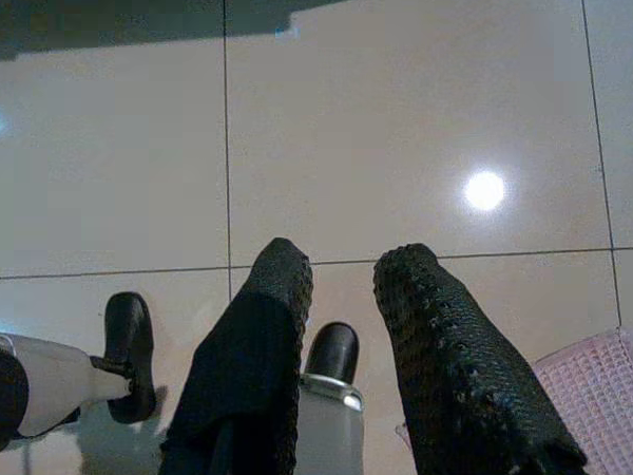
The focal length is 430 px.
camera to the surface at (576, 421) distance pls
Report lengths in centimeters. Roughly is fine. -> 59 cm.
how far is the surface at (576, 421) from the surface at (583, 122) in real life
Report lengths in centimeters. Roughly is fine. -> 43 cm.
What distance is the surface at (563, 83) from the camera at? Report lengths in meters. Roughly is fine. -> 0.65 m.
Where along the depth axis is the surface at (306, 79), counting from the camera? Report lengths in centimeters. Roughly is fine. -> 67 cm.
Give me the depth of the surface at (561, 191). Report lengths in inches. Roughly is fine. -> 25 in.
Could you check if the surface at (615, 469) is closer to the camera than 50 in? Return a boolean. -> True
